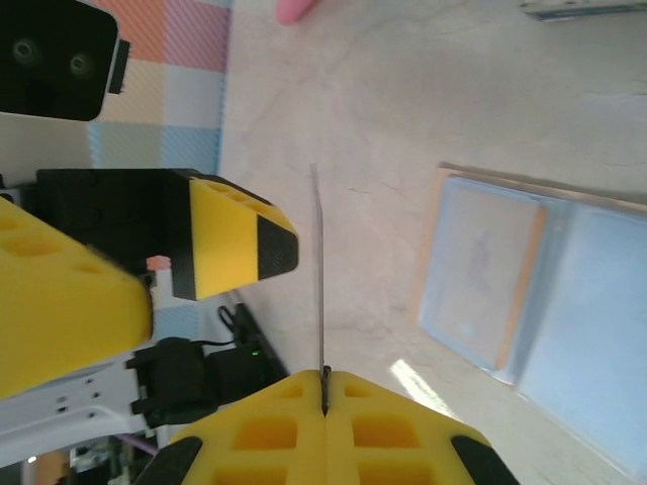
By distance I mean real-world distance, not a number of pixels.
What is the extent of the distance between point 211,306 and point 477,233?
1.889 ft

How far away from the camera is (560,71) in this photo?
0.176m

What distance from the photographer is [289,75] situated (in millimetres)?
394

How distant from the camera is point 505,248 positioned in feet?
0.637

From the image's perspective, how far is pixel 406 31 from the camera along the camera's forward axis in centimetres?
25.3

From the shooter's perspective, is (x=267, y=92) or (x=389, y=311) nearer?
(x=389, y=311)

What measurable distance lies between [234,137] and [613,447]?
1.653 feet

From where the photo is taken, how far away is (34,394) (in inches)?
14.65

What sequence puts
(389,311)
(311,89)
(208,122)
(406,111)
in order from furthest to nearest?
(208,122), (311,89), (389,311), (406,111)

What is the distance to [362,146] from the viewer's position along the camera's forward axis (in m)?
0.303

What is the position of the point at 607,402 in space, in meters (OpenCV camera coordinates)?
(0.116, 0.064, 0.158)

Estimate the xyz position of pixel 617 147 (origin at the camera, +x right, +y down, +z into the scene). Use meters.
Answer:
(0.121, -0.039, 0.159)

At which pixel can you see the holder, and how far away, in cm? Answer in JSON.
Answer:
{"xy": [537, 293], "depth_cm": 18.2}

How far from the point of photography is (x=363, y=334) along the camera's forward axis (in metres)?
0.318

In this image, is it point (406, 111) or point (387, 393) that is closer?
point (387, 393)

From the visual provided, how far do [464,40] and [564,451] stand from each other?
0.215 metres

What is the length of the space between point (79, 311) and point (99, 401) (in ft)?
1.182

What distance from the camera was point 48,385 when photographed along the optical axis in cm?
37.9
